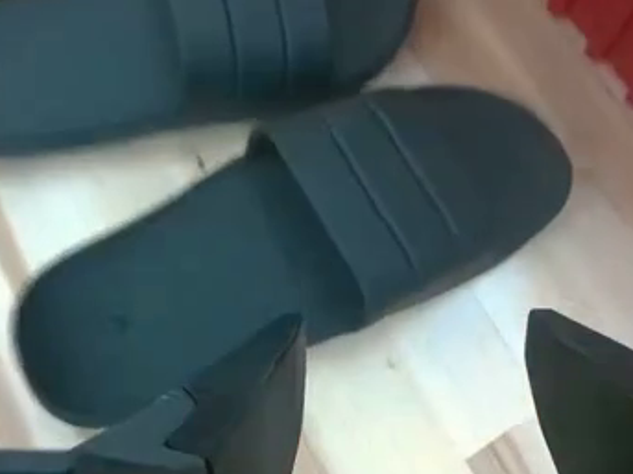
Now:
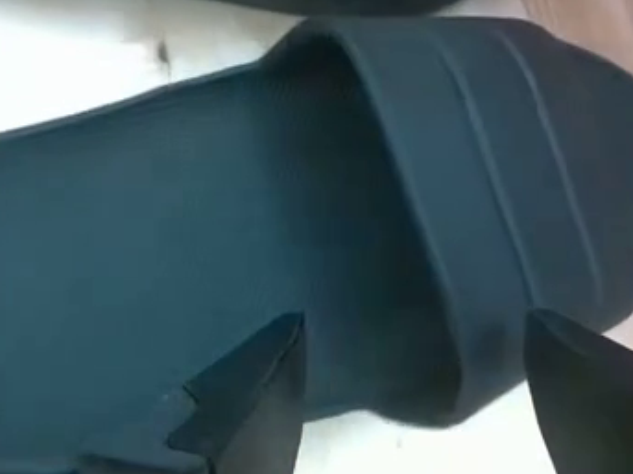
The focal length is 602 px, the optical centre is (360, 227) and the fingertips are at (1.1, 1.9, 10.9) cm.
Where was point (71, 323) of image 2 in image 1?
[176, 315]
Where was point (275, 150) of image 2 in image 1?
[263, 199]
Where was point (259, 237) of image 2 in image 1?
[265, 251]
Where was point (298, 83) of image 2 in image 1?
[267, 160]
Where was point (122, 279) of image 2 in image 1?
[197, 287]
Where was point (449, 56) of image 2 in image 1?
[335, 131]
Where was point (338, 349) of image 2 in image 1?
[319, 304]
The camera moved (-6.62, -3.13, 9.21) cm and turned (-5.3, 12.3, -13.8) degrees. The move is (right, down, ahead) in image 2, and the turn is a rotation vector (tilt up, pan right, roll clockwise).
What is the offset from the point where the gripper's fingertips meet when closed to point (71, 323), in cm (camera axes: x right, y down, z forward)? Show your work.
In image 1: (176, 315)
Lens distortion: small
Without the rotation = (176, 315) rotated by (5.3, -12.3, 13.8) degrees = (14, 198)
Shift in y = 198 − 323 = -125 px
Pixels from centre = 198 − 227 = -29 px
Depth = (focal length × move down − pixels from centre × move ahead) / shift = (602 × (-3.13) − (-29) × 9.21) / (-125) = (-1884.26 − (-267.09)) / (-125) = -1617.17 / (-125) = 12.9 cm
Right of the camera = (x − centre x) × depth / focal length = (71 − 360) × 12.9 / 602 = -6.2 cm
Down from the camera = (y − centre y) × depth / focal length = (323 − 227) × 12.9 / 602 = 2.1 cm
From the fingertips = (right, down, depth) − fingertips = (-6.2, 2.1, 12.9) − (1.1, 1.9, 10.9) = (-7.3, 0.2, 2.0) cm
Between the fingers? no
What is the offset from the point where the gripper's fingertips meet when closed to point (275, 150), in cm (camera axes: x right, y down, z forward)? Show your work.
In image 1: (263, 199)
Lens distortion: small
Without the rotation = (263, 199) rotated by (5.3, -12.3, 13.8) degrees = (140, 99)
Shift in x = 140 − 275 = -135 px
Pixels from centre = 140 − 360 = -220 px
Depth = (focal length × move right − pixels from centre × move ahead) / shift = (602 × (-6.62) − (-220) × 9.21) / (-135) = (-3985.24 − (-2026.2)) / (-135) = -1959.04 / (-135) = 14.5 cm
Right of the camera = (x − centre x) × depth / focal length = (275 − 360) × 14.5 / 602 = -2.0 cm
Down from the camera = (y − centre y) × depth / focal length = (150 − 227) × 14.5 / 602 = -1.9 cm
From the fingertips = (right, down, depth) − fingertips = (-2.0, -1.9, 14.5) − (1.1, 1.9, 10.9) = (-3.1, -3.8, 3.6) cm
Between the fingers? no
